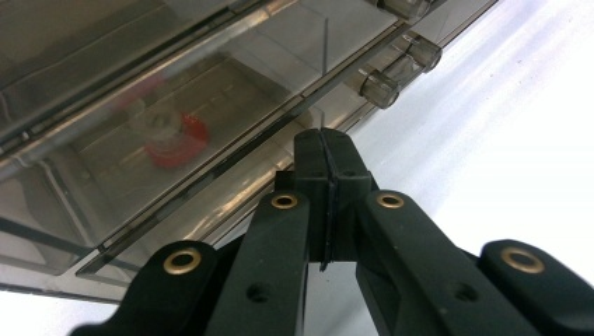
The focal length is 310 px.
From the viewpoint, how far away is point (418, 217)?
0.211 ft

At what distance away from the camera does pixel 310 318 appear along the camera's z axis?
0.305 feet

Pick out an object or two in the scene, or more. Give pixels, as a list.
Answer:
- clear knob (378, 87)

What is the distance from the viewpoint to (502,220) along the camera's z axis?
10.5 cm

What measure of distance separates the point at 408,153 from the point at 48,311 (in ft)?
0.441

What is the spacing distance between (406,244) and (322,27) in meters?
0.053

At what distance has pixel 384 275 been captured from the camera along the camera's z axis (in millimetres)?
65

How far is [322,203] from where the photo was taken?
0.077m

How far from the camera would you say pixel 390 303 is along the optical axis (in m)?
0.065

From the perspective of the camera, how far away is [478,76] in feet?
0.444

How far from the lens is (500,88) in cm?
13.1

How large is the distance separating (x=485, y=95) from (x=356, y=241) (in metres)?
0.098

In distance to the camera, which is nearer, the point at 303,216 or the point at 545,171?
the point at 303,216

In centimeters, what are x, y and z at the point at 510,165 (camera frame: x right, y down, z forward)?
(8.1, -0.1, 11.4)

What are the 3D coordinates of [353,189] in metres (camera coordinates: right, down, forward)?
(0.014, 0.005, 0.077)

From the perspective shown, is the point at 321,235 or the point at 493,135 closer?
the point at 321,235

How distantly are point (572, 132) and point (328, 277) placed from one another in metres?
0.113

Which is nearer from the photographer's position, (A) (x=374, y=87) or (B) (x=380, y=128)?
(A) (x=374, y=87)
